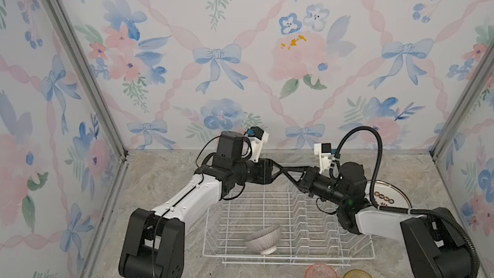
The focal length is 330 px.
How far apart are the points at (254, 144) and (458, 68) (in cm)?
68.1
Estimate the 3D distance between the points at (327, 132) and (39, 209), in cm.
91.3
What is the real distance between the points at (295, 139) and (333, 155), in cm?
36.3
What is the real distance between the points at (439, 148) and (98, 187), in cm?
122.8
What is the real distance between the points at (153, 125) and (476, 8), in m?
1.033
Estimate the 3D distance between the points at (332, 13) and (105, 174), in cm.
90.1
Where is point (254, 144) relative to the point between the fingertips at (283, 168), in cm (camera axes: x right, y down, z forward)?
-7.8, -6.0, -5.3
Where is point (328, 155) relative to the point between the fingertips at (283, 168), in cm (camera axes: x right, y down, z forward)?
12.0, -3.4, -3.4
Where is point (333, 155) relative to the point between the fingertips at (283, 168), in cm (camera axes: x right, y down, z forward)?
13.4, -3.4, -3.3
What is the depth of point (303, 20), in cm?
90.4
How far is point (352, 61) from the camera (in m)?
0.991
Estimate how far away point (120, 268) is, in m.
0.551
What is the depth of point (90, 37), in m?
0.924
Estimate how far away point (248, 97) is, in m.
1.091
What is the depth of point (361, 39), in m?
0.944
